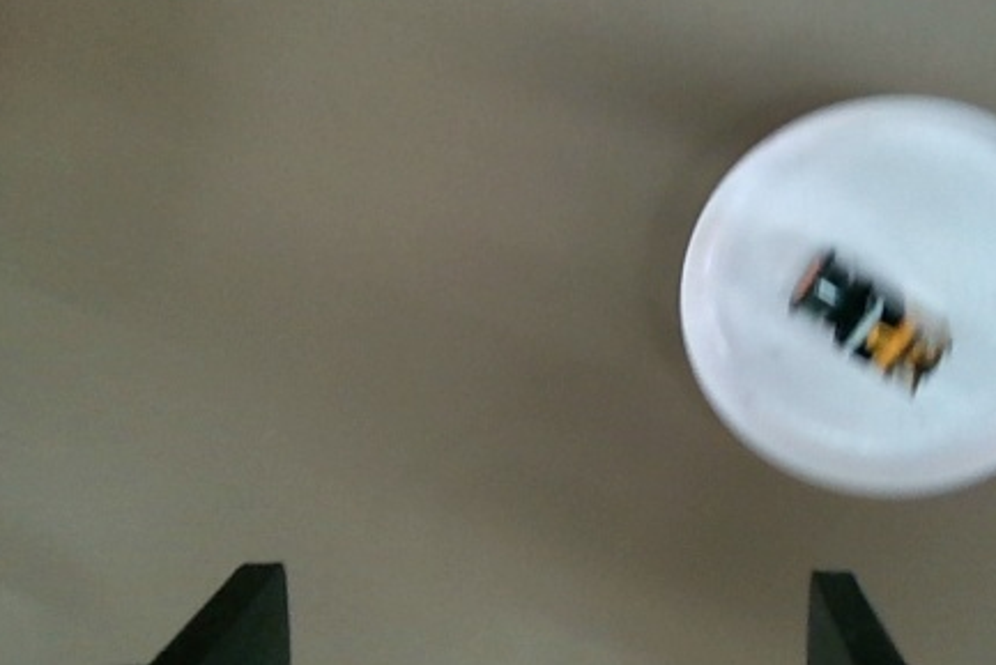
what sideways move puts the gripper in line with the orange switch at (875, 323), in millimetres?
right by 126 mm
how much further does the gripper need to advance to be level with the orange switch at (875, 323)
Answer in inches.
8.8 in
